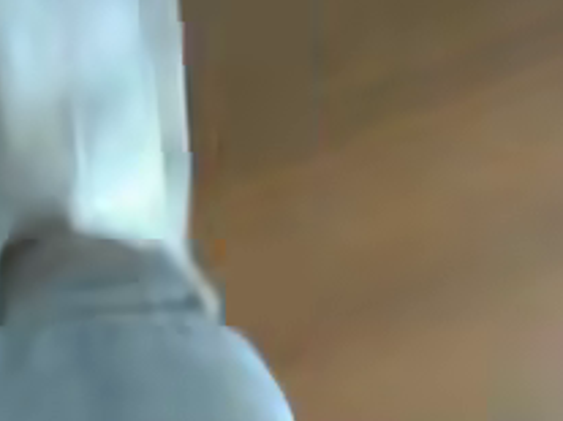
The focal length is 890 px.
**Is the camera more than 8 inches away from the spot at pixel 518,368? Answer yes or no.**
Yes

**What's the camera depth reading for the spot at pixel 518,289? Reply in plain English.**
The depth at the spot at pixel 518,289 is 11.5 inches.

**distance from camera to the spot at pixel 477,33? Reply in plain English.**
The spot at pixel 477,33 has a depth from the camera of 12.0 inches.

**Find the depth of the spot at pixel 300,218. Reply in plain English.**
In this image, the depth of the spot at pixel 300,218 is roughly 12.0 inches.

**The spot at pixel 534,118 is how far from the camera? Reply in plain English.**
From the viewpoint of this photo, the spot at pixel 534,118 is 11.8 inches away.

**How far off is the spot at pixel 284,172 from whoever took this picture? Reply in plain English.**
From the lens, the spot at pixel 284,172 is about 12.1 inches away.

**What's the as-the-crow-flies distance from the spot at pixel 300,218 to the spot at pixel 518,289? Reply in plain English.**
Straight-line distance, the spot at pixel 300,218 to the spot at pixel 518,289: 3.0 inches.

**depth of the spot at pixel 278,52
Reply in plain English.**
From the viewpoint of this photo, the spot at pixel 278,52 is 12.3 inches away.

